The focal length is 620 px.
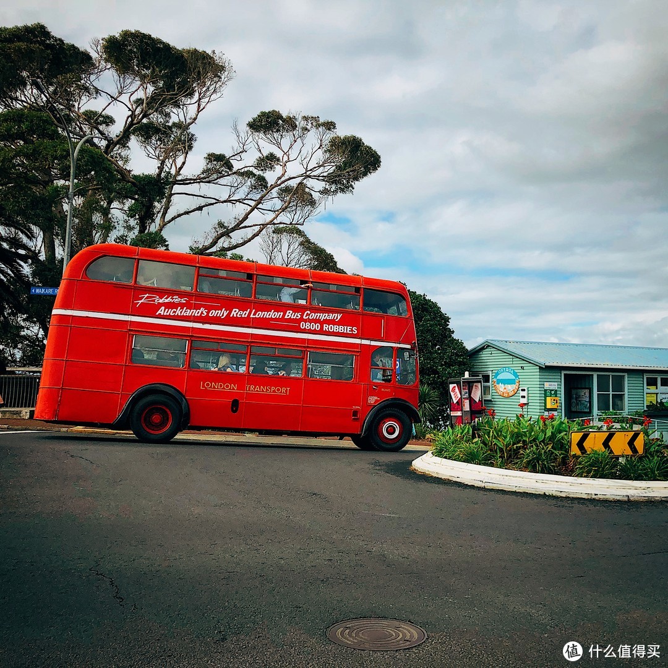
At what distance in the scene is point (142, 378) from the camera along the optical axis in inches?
554

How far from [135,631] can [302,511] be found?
3.75 m

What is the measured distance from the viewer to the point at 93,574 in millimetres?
4965

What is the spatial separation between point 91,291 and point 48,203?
32.7 ft

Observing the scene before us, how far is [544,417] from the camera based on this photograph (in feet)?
37.2

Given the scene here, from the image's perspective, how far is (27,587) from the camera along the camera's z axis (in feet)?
15.1

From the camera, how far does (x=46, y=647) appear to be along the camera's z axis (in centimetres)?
366

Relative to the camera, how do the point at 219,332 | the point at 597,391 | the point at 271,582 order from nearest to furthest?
1. the point at 271,582
2. the point at 219,332
3. the point at 597,391

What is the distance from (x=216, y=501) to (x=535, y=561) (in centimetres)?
397

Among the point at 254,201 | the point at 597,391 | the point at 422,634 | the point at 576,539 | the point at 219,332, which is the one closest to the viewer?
the point at 422,634

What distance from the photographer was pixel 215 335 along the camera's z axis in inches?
579

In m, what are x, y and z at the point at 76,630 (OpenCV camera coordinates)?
(-1.63, 1.87, 3.89)

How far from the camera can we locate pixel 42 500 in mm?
7332

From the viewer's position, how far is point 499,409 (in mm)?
24859

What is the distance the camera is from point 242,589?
4.76m

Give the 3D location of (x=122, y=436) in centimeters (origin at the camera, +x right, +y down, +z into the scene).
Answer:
(-573, 278, 1675)

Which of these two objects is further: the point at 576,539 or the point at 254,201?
the point at 254,201

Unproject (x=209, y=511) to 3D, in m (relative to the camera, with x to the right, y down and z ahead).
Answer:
(-1.47, 2.11, 7.32)

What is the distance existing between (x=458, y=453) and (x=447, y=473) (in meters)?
0.61

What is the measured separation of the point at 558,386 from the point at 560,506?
51.6 ft

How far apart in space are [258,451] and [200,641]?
9476mm

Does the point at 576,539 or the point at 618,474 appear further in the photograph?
the point at 618,474

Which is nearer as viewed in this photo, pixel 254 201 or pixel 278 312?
pixel 278 312
